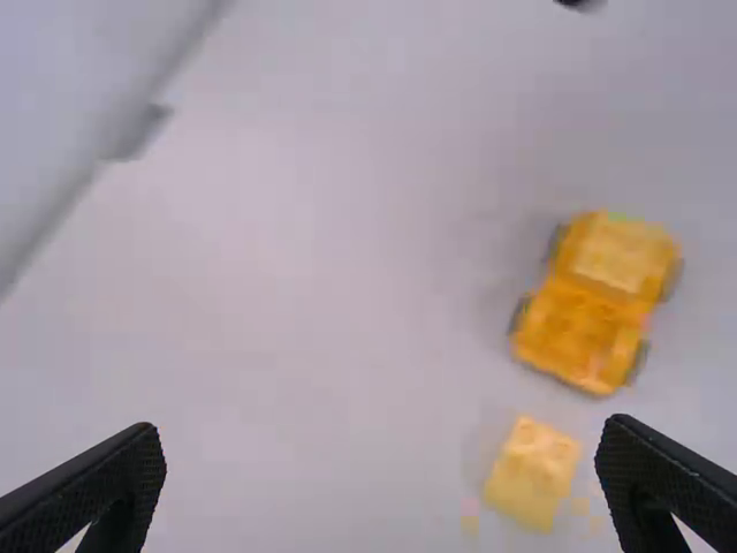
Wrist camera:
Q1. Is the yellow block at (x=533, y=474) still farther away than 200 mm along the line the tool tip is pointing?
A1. no

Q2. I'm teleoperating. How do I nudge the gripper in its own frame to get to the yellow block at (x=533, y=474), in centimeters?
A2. right by 7.3, down by 10.3 and forward by 8.0

